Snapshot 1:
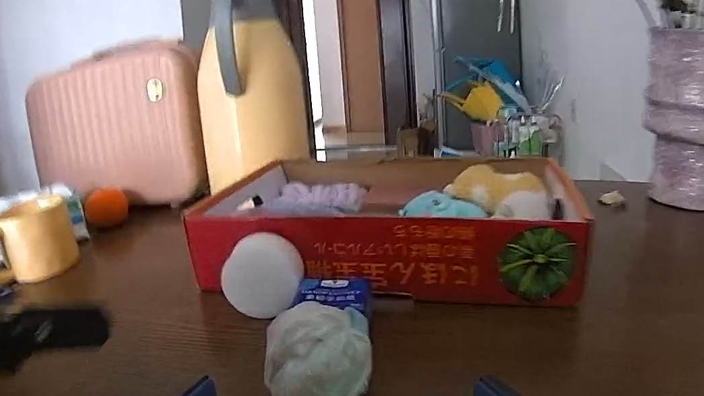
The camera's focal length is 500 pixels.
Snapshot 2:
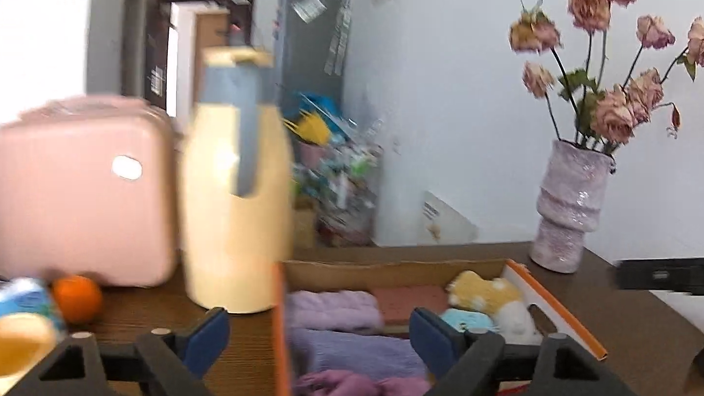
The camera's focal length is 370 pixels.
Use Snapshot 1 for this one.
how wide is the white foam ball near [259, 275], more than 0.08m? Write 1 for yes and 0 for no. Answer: 0
